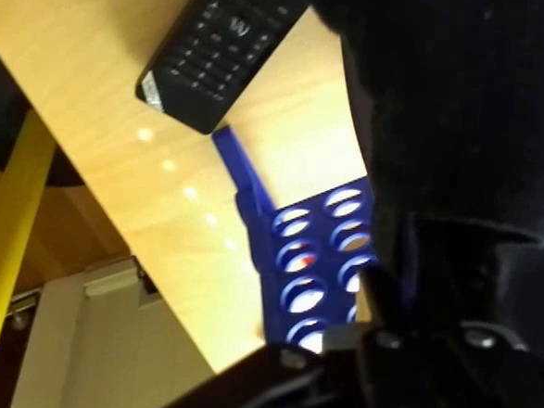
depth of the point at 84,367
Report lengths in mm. around 1402 millimetres
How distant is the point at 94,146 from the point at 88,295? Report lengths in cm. around 116.6 centimetres
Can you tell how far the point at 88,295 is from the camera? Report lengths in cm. around 156.6 centimetres
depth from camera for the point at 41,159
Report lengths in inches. around 45.4 inches
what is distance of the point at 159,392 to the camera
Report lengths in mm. around 1304 millimetres
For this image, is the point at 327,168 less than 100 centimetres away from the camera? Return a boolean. true
